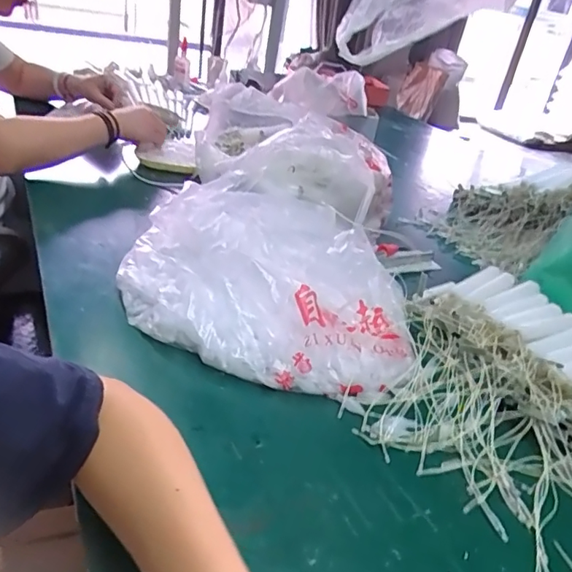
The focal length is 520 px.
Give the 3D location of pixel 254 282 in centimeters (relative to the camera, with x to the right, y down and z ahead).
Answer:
(-3.4, -0.4, 55.8)

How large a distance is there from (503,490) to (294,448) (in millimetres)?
176

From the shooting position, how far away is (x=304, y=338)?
1.673ft

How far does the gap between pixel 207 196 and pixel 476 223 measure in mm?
573

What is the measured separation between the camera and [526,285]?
2.008 feet

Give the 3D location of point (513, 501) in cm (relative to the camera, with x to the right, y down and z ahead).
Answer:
(18.3, 17.4, 41.5)

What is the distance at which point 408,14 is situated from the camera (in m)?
0.647

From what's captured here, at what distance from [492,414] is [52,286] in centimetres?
48.5

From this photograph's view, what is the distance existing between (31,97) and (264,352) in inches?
40.64

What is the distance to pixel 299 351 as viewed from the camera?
1.640ft

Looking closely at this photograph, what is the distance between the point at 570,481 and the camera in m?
0.444

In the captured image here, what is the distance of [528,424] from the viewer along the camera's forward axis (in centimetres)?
47.4

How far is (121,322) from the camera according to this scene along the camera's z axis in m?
0.550

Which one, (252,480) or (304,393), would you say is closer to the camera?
(252,480)

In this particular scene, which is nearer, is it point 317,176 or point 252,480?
point 252,480

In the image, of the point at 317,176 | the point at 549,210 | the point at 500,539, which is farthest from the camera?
the point at 549,210

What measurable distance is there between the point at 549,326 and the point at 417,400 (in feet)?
0.576

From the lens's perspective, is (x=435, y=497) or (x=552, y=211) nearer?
(x=435, y=497)

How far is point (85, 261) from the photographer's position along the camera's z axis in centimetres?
64.3

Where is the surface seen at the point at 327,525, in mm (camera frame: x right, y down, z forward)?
(30, 174, 374)

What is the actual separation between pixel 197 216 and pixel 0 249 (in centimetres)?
62.7

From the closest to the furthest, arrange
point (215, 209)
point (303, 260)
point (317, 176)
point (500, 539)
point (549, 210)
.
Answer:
point (500, 539) → point (303, 260) → point (215, 209) → point (317, 176) → point (549, 210)

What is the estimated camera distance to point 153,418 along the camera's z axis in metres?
0.325
